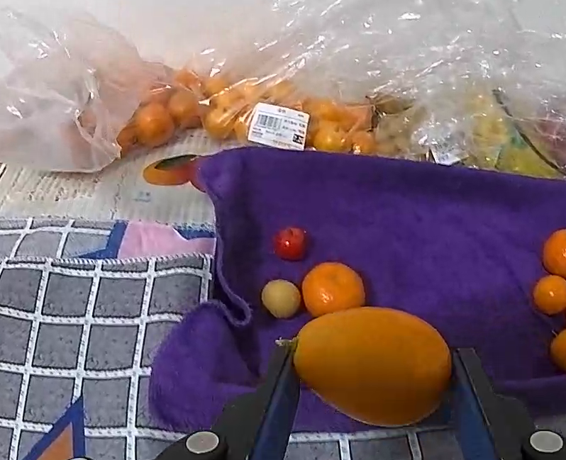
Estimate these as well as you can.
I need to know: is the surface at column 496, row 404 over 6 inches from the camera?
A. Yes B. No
B.

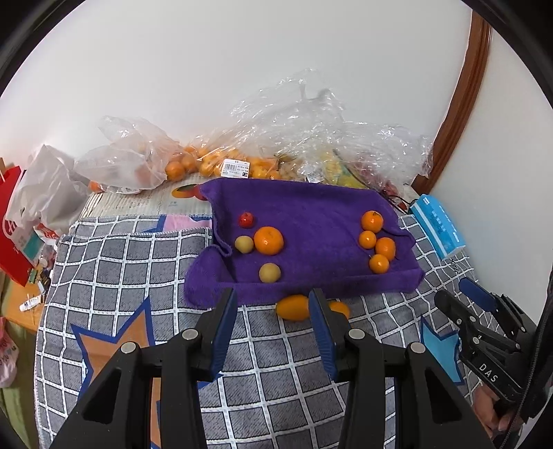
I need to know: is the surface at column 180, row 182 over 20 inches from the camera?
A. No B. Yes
A.

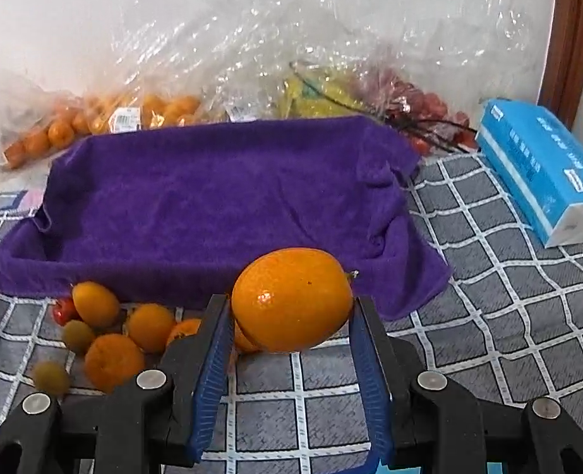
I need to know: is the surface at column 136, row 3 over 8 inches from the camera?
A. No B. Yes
B.

